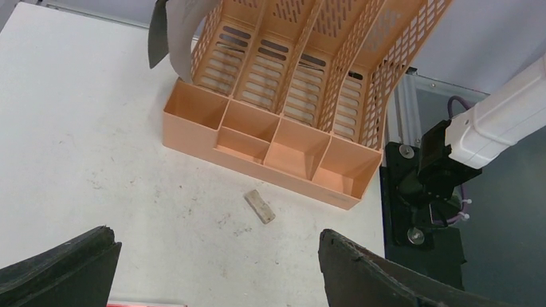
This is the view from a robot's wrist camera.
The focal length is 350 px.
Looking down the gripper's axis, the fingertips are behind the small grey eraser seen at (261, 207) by 0.24 m.
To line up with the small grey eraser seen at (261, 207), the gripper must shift right.
